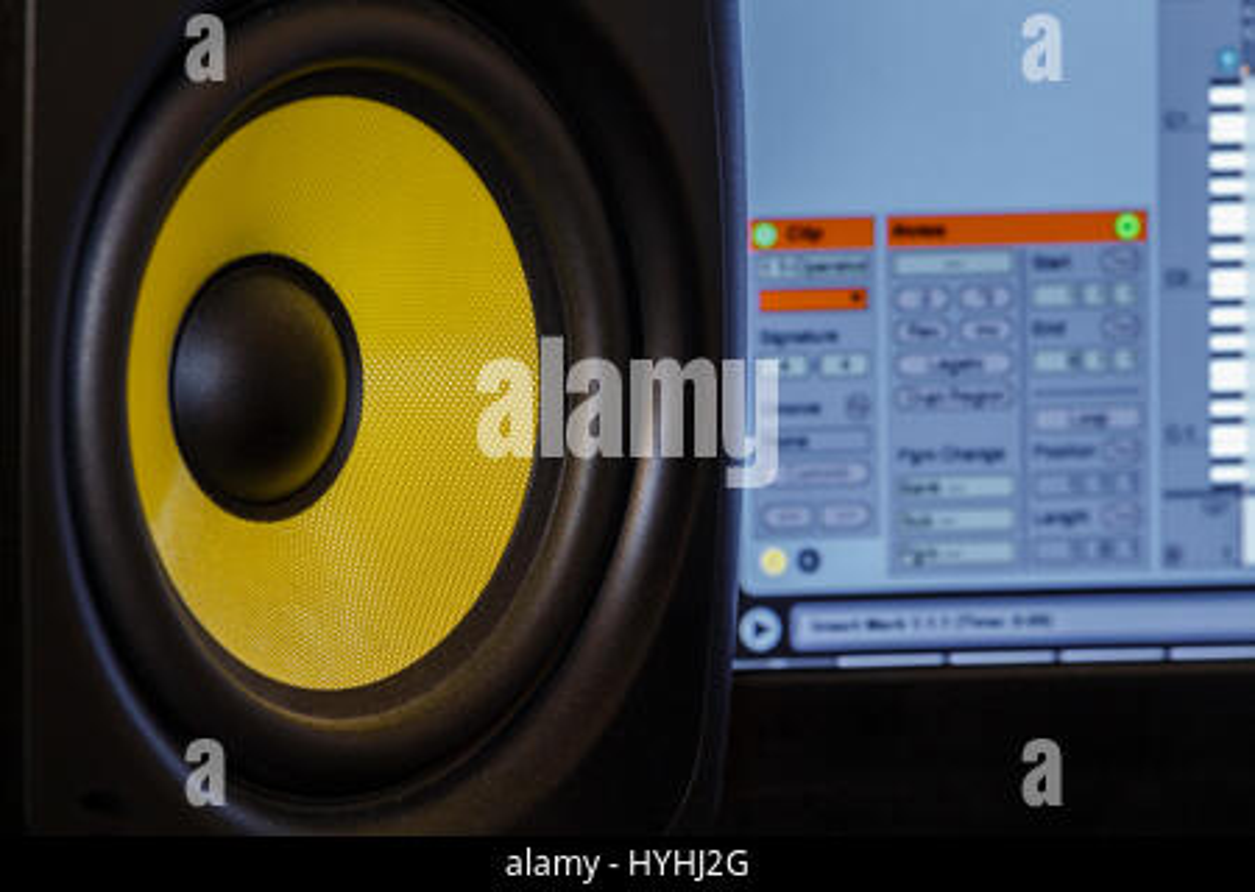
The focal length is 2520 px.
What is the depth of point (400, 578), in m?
0.535
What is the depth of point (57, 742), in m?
0.483
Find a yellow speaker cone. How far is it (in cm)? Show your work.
Pixel: (408, 416)
Edge pixels: (336, 689), (352, 98)
Size in pixels = sqrt((352 - 336)**2 + (689 - 98)**2) = 591 px
Actual size ~ 12.5 cm
Depth = focal length * actual size / size in pixels = 2520 * 12.5 / 591 = 53.3 cm
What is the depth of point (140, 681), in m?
0.490
